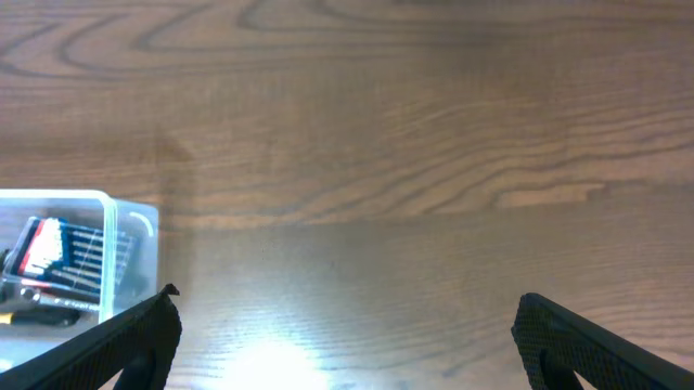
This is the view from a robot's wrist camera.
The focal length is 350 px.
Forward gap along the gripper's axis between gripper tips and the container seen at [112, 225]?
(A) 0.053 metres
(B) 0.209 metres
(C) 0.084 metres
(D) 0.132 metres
B
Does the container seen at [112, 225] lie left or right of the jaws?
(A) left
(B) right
A
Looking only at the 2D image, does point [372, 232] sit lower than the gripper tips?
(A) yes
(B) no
B
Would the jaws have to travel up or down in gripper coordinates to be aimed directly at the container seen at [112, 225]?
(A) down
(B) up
A
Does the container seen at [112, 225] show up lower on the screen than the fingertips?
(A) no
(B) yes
A
